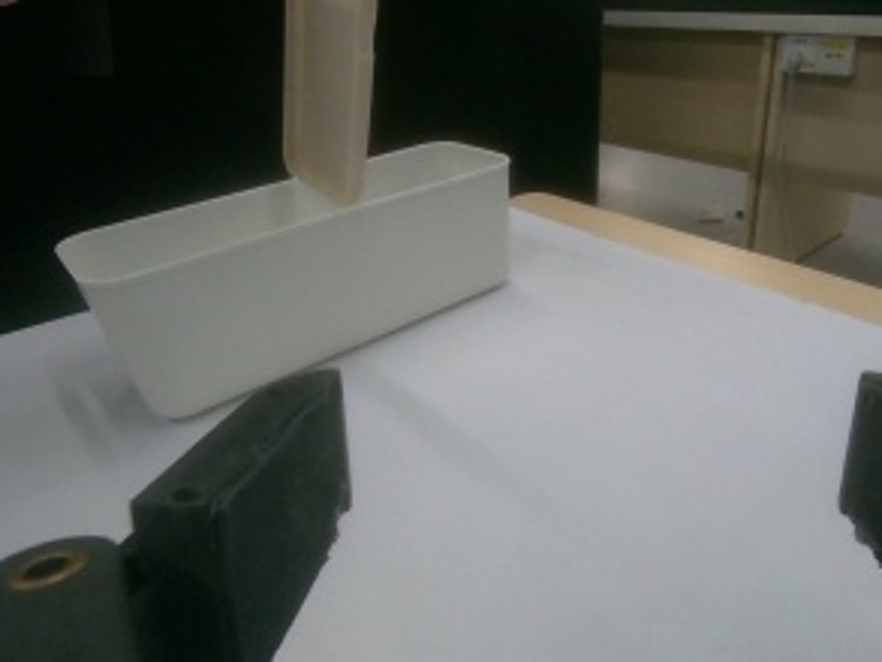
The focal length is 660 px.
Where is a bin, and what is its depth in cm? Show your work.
Position in the image: (290, 296)
Opposite edges: (103, 332), (508, 227)
Size in the image = sqrt((508 - 103)^2 + (332 - 227)^2) = 418 px
Actual size ≈ 25.8 cm
Depth = focal length * actual size / size in the image = 660 * 25.8 / 418 = 40.7 cm
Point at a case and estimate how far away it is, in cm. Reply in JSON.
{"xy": [332, 91], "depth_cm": 39.5}
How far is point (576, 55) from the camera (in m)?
1.344
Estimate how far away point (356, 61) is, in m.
0.371
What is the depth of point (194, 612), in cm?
6.4
